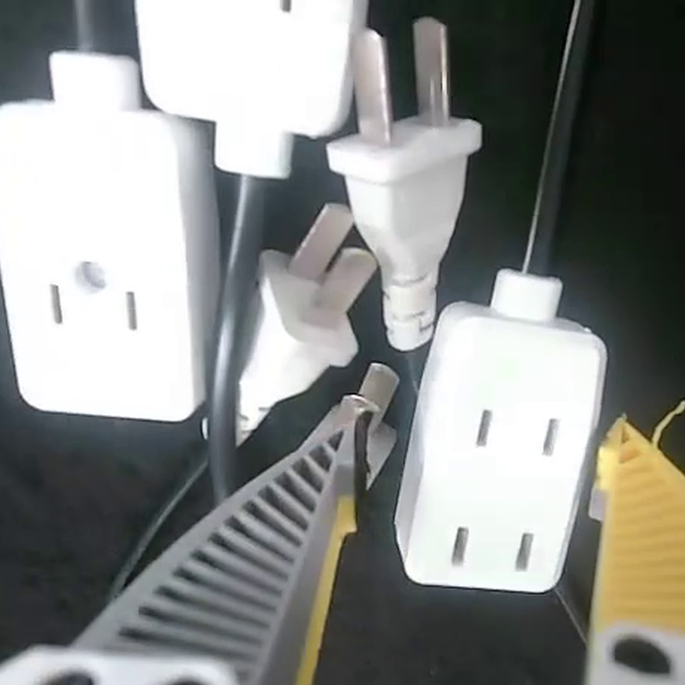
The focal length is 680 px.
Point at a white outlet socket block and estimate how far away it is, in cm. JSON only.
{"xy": [102, 182], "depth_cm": 9.2}
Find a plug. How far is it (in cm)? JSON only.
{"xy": [404, 167], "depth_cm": 9.6}
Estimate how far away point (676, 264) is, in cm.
11.6
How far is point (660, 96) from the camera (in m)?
0.11
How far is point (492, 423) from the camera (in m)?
0.10
